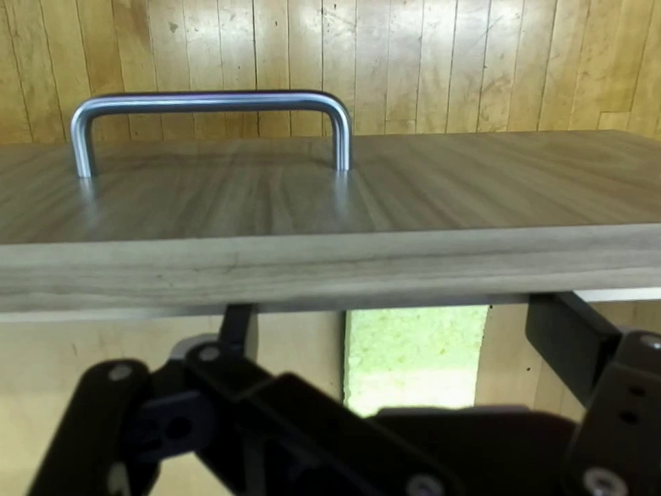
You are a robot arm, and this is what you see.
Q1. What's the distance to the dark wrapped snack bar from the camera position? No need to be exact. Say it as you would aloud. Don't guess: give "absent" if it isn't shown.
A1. absent

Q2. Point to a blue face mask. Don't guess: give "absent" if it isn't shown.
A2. absent

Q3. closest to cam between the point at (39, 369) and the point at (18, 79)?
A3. the point at (39, 369)

